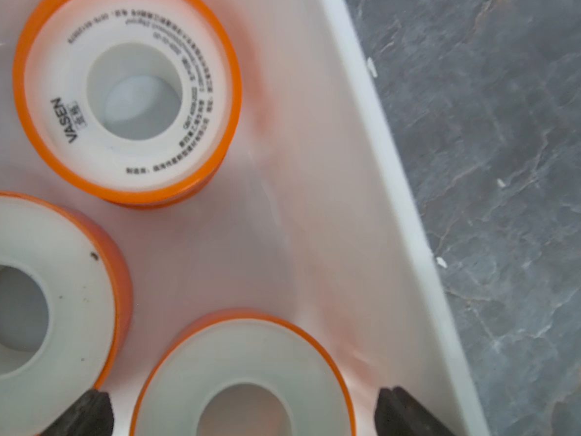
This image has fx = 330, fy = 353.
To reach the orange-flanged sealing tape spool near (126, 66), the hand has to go left.
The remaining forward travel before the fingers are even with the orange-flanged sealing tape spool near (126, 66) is 2.5 in.
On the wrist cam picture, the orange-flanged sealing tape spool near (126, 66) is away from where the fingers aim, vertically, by 3.1 in up.
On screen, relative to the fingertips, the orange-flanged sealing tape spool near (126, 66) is higher.
